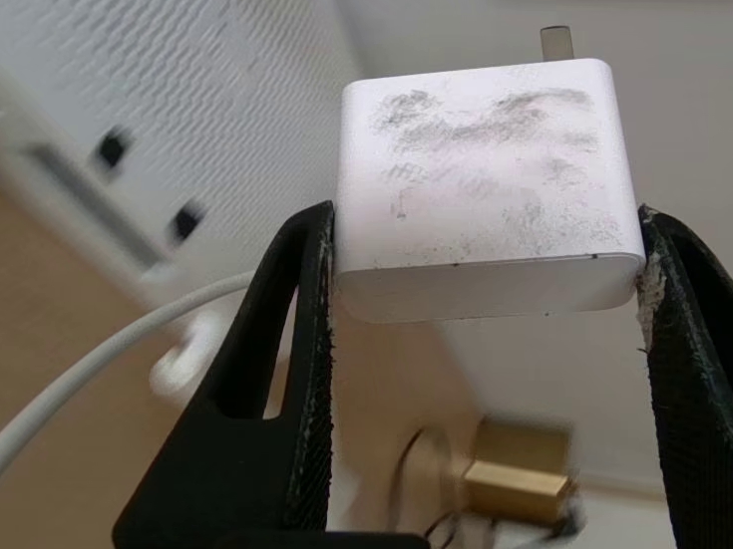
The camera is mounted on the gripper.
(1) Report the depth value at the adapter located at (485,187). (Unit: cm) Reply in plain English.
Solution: It's about 12.2 centimetres away.
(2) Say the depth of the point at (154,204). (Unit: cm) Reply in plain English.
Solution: 19.7 centimetres or so.
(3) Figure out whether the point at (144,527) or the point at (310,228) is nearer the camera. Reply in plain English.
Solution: The point at (144,527) is the nearer one.
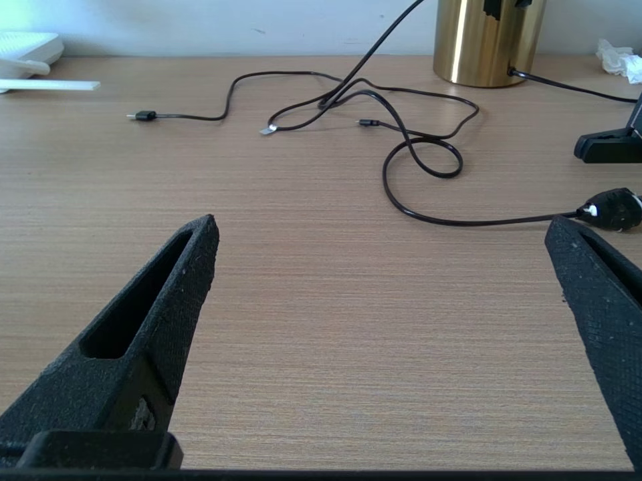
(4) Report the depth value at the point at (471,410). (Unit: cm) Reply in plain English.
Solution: It's about 21.4 centimetres away.
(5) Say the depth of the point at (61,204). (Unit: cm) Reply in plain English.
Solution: 37.5 centimetres or so.
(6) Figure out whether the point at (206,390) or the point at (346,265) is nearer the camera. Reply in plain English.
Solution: The point at (206,390) is the nearer one.
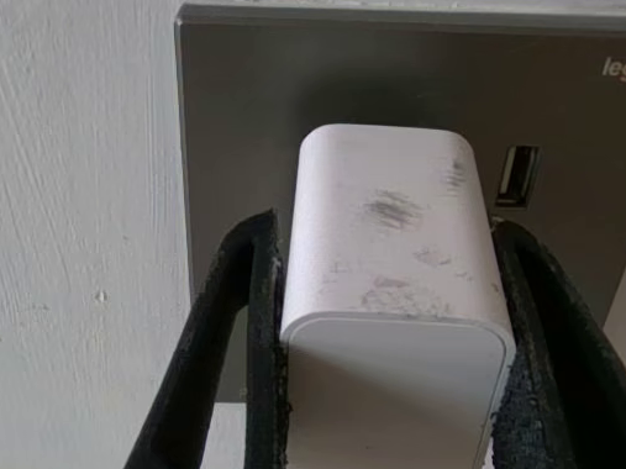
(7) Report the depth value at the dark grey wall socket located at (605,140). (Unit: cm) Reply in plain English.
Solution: It's about 13.9 centimetres away.
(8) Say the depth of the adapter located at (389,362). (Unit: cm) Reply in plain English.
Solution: 10.0 centimetres or so.
